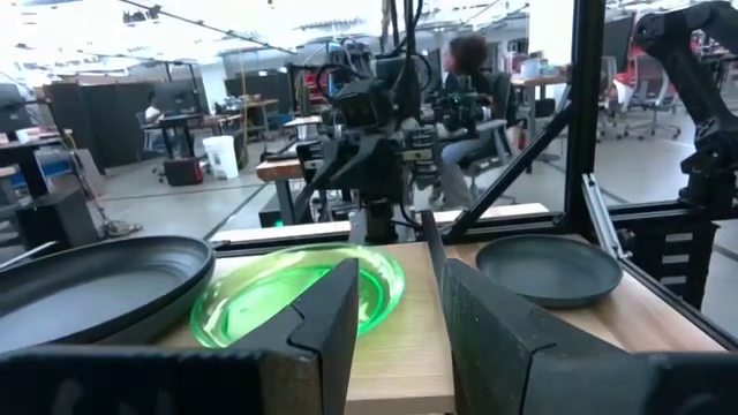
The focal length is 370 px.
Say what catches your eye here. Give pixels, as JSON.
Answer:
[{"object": "green plate", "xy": [293, 296]}]

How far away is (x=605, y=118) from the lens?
491.3 centimetres

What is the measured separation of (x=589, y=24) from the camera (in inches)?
22.38

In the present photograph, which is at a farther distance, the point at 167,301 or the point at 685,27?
the point at 685,27

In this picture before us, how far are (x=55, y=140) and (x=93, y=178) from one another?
0.49 meters

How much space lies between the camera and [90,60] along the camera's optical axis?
4.22 metres

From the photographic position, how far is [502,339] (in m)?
0.07

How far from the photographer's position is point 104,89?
14.077ft

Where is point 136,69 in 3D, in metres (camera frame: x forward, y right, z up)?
(4.412, -2.808, 1.687)

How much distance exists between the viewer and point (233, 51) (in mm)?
4405

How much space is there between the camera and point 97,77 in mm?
4278

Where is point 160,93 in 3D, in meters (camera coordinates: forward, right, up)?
(4.434, -2.526, 1.402)

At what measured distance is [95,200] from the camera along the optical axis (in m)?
3.50

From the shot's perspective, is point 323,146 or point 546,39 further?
point 546,39

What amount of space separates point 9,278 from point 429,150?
40.9 centimetres

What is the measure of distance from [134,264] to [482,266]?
0.48 m

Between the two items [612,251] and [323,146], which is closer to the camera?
[323,146]

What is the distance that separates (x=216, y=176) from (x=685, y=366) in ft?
16.82
